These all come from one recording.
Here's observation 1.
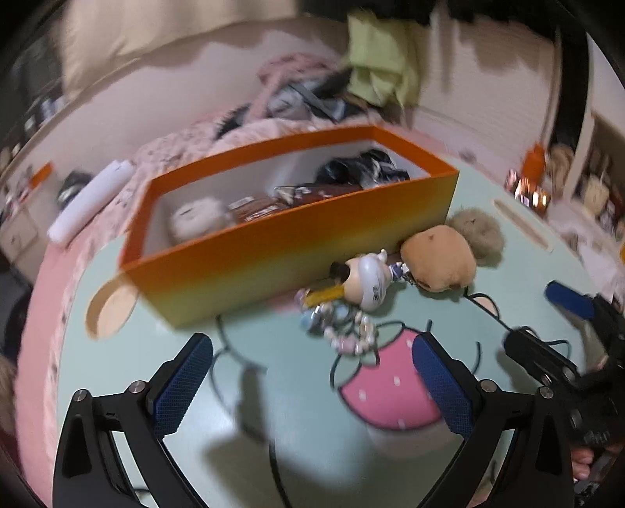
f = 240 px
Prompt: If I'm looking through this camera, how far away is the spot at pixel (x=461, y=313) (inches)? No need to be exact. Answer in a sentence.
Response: The range from the camera to the spot at pixel (x=461, y=313) is 6 in.

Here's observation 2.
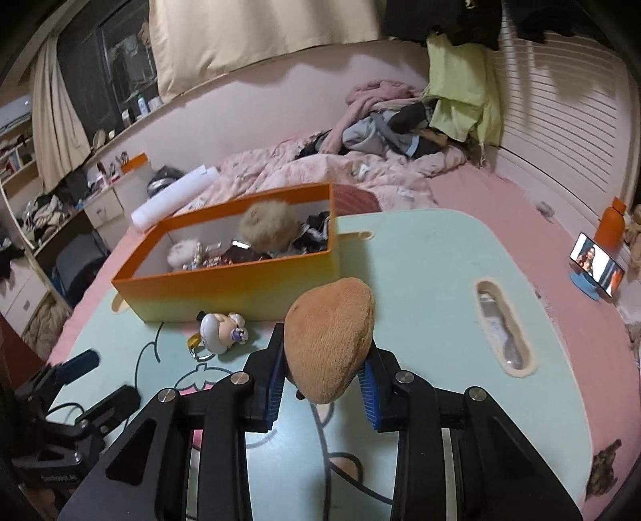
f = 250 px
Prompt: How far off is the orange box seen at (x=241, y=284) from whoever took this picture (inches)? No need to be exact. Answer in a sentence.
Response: Judging by eye, the orange box seen at (x=241, y=284) is 7 in from the camera.

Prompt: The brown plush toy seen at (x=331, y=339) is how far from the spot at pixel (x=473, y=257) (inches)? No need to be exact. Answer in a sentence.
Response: Going straight from the spot at pixel (x=473, y=257) to the brown plush toy seen at (x=331, y=339) covers 8 in.

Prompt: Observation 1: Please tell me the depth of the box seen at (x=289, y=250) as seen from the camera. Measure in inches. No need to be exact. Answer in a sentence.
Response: The box seen at (x=289, y=250) has a depth from the camera of 5 in.

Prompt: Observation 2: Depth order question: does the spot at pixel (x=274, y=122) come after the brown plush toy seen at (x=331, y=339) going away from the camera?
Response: Yes

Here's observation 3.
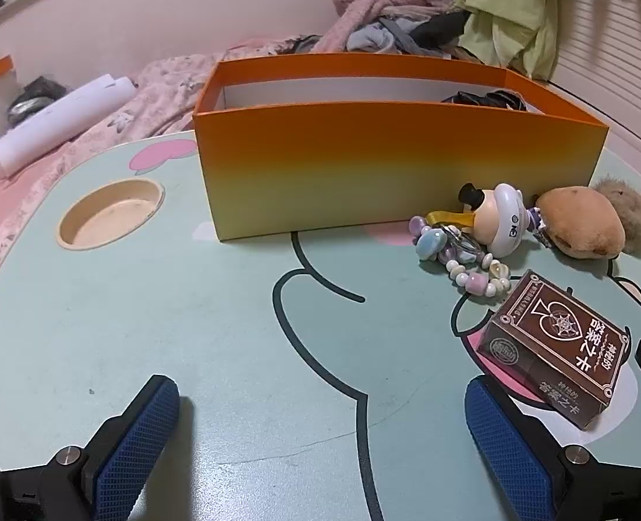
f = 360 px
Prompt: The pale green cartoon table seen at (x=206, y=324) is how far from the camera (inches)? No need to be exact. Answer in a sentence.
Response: The depth of the pale green cartoon table seen at (x=206, y=324) is 5 in.

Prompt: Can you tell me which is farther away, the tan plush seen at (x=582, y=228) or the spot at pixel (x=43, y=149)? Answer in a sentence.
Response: In this photo, of the tan plush seen at (x=582, y=228) and the spot at pixel (x=43, y=149), the more distant one is the spot at pixel (x=43, y=149).

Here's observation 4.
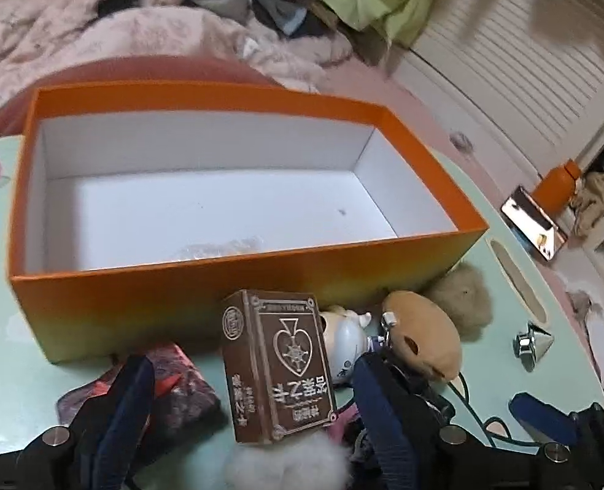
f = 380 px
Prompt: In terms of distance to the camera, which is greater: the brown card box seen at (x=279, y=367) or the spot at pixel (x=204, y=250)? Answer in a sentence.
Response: Between the brown card box seen at (x=279, y=367) and the spot at pixel (x=204, y=250), the greater distance from the camera belongs to the spot at pixel (x=204, y=250).

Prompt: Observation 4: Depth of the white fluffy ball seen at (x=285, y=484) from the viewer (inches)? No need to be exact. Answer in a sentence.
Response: The scene depth at the white fluffy ball seen at (x=285, y=484) is 5 in.

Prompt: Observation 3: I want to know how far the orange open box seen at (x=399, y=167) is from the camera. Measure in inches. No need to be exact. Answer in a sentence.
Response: The depth of the orange open box seen at (x=399, y=167) is 6 in.

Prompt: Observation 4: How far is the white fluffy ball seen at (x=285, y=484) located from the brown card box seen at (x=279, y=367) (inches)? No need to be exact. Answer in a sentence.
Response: A straight line from the white fluffy ball seen at (x=285, y=484) to the brown card box seen at (x=279, y=367) would be 2 in long.

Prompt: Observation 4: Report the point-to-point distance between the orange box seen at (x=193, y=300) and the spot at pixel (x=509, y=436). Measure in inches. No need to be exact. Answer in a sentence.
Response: The orange box seen at (x=193, y=300) and the spot at pixel (x=509, y=436) sit about 9 in from each other.

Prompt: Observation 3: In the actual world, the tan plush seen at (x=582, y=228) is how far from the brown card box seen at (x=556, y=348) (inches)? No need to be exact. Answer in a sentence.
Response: The tan plush seen at (x=582, y=228) and the brown card box seen at (x=556, y=348) sit about 3 in from each other.

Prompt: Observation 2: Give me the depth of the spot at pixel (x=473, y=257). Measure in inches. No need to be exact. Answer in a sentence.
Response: The z-distance from the camera to the spot at pixel (x=473, y=257) is 9 in.

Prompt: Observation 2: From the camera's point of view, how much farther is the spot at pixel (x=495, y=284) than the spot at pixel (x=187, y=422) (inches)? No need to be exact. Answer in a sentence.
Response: The depth gap between the spot at pixel (x=187, y=422) and the farther spot at pixel (x=495, y=284) is 5 in.

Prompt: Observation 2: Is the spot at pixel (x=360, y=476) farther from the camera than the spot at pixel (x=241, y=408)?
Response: Yes

